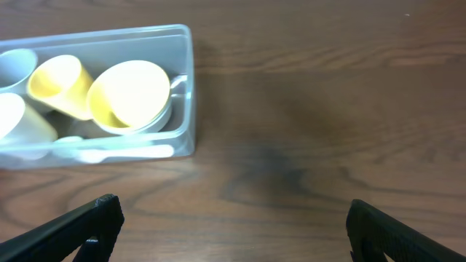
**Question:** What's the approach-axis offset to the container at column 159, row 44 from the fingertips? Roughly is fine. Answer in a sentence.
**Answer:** The gripper's remaining advance to be level with the container at column 159, row 44 is 31 cm.

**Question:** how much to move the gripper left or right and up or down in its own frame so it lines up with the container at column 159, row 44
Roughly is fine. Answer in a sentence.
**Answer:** The gripper should go 11 cm to the left and 4 cm up.

